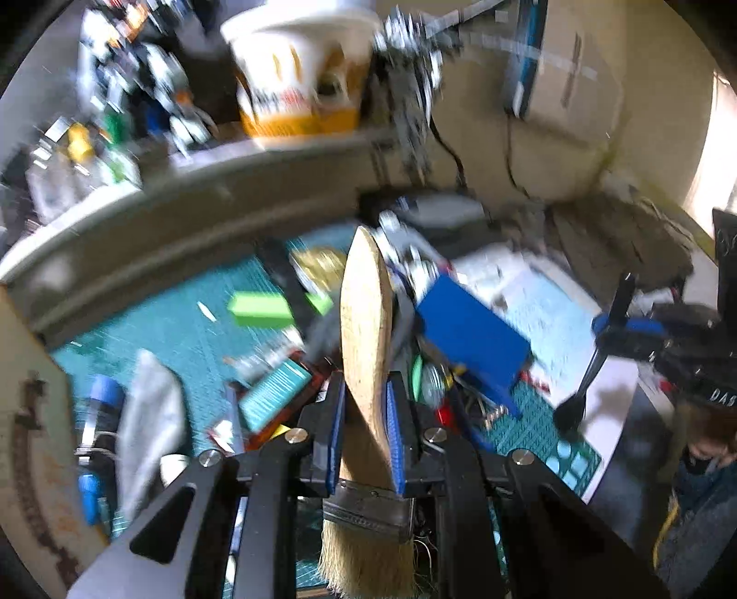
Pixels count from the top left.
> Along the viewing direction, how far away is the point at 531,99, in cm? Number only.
50.1
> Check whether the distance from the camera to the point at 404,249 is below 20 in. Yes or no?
Yes
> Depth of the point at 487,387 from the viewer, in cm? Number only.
21.3
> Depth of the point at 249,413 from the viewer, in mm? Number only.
165
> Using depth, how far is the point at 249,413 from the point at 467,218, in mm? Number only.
315
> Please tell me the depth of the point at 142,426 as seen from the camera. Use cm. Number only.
15.0
